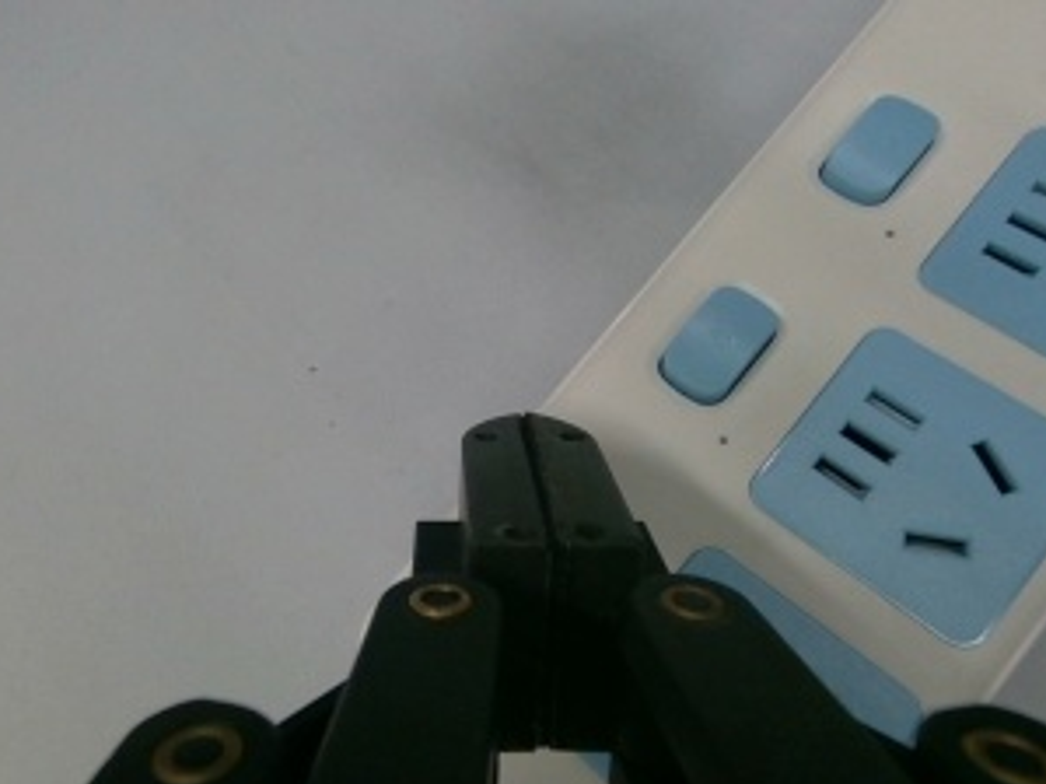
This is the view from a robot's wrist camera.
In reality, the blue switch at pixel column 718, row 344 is 1.2 cm wide.
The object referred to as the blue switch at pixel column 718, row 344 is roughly 1.8 cm long.
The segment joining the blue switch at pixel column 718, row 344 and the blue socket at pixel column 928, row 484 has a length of 3.4 cm.
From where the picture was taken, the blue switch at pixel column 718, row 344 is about 11.5 cm away.
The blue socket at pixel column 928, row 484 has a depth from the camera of 10.3 cm.
